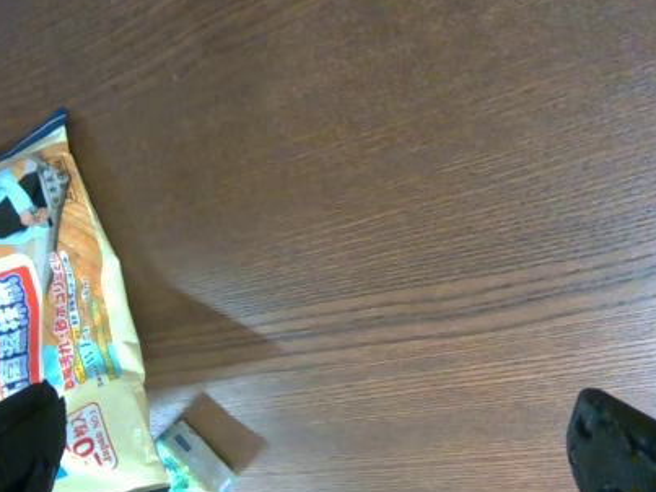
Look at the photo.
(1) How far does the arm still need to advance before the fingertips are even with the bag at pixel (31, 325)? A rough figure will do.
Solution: 0.17 metres
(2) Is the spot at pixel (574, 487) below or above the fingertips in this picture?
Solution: below
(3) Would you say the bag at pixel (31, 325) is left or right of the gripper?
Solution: left
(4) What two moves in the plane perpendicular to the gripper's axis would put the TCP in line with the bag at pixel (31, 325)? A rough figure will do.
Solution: 0.16 metres to the left / 0.11 metres down
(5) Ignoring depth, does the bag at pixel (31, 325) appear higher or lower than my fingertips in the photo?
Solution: higher
